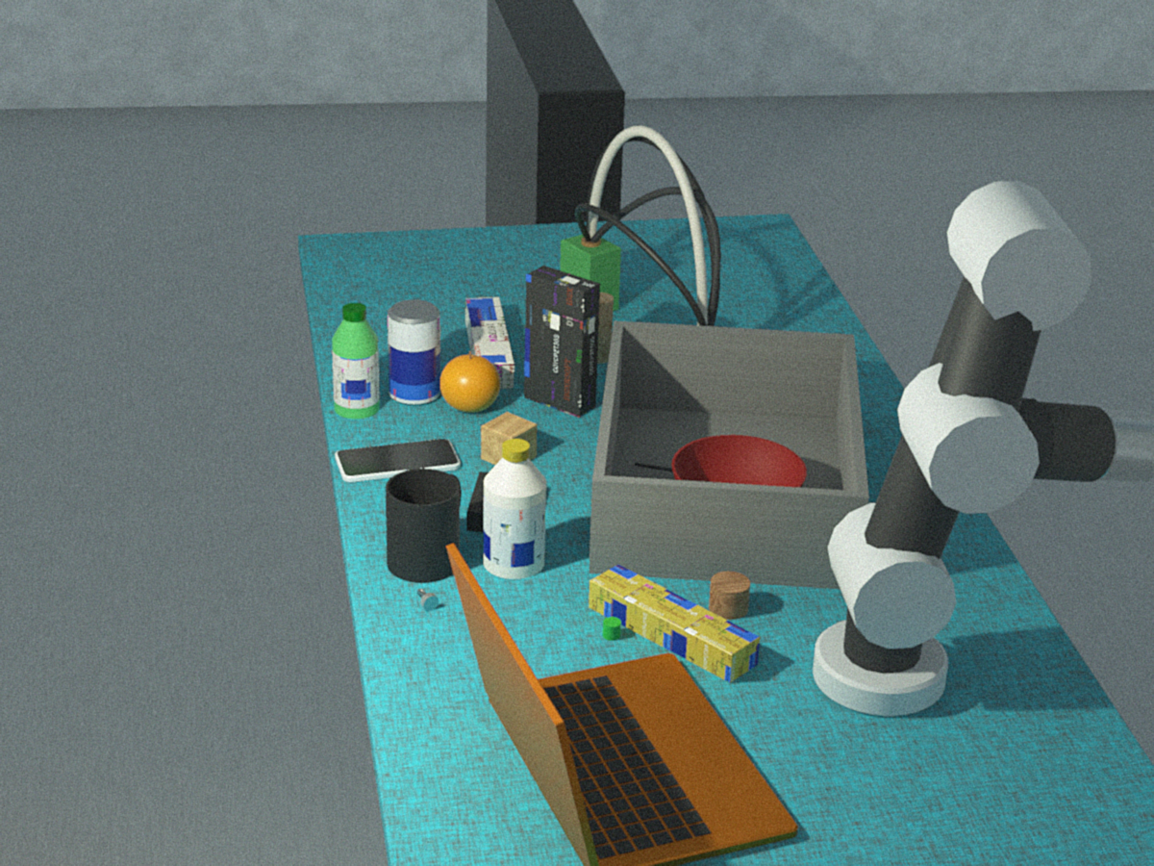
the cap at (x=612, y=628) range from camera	2.2 meters
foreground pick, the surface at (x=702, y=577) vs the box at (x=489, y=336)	the surface at (x=702, y=577)
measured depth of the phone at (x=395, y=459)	2.6 meters
